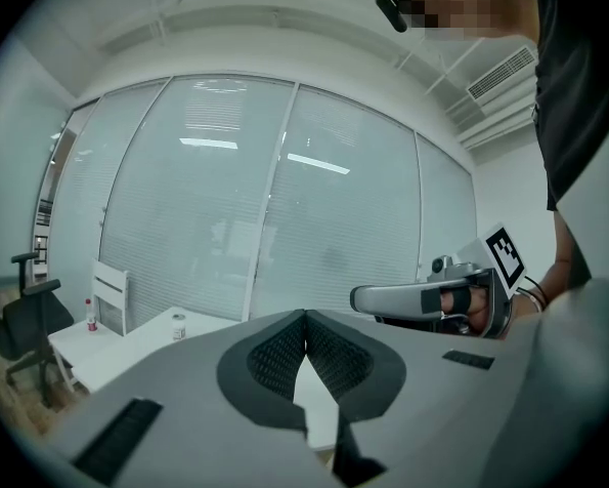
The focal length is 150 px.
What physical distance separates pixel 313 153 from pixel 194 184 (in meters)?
0.69

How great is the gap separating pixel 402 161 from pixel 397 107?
25.67 inches

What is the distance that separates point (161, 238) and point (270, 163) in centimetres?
72.3

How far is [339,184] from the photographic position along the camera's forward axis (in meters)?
0.85

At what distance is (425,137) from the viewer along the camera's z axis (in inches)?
40.38

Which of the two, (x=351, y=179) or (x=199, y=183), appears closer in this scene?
(x=199, y=183)

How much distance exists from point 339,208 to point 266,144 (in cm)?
56.3

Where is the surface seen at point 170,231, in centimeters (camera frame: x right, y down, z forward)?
(-70.1, -5.9, 65.3)

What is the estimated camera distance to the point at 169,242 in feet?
2.14

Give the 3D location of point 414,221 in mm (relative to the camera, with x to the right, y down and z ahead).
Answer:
(764, -146, 944)

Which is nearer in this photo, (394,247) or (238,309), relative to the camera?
(238,309)

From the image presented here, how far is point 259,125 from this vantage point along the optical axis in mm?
767

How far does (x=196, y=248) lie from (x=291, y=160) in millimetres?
698

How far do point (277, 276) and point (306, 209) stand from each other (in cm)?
37.8

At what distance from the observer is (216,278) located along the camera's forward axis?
2.318ft

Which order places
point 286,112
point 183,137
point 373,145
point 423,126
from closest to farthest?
point 183,137
point 286,112
point 373,145
point 423,126

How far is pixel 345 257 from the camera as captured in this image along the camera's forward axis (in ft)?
2.75

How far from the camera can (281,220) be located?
782mm

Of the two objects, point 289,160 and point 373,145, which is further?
point 373,145

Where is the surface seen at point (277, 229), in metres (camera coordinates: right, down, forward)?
(-0.136, -0.076, 0.777)

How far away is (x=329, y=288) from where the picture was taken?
0.82 metres

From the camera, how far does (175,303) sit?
0.65 m

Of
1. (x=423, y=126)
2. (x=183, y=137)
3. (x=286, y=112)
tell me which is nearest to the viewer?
(x=183, y=137)
